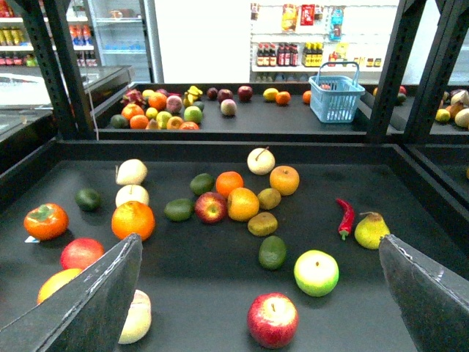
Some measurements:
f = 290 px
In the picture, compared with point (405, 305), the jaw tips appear higher.
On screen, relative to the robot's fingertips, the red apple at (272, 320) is lower.
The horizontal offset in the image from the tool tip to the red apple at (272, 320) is 5.0 centimetres to the right.
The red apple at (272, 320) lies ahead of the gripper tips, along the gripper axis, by 20.2 centimetres.
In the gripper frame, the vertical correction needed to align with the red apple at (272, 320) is 34.0 centimetres down.
